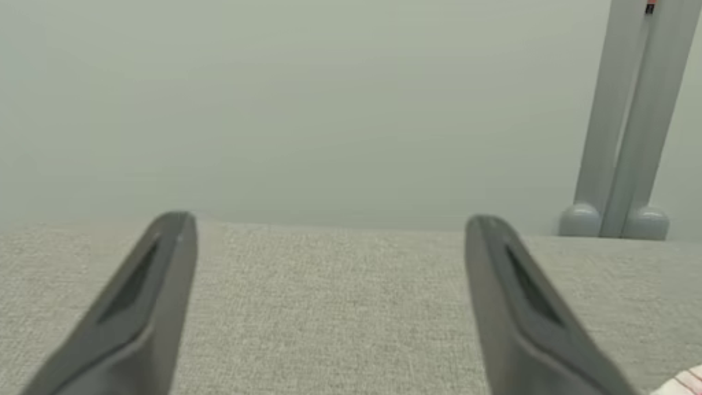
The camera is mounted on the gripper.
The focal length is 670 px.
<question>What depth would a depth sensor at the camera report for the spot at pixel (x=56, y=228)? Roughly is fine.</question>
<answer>42 centimetres.</answer>
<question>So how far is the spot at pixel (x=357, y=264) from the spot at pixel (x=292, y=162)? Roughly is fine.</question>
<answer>34 centimetres.</answer>
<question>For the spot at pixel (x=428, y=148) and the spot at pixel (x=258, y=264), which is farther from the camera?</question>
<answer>The spot at pixel (x=428, y=148).</answer>
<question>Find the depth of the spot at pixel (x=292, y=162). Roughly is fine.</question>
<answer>70 centimetres.</answer>
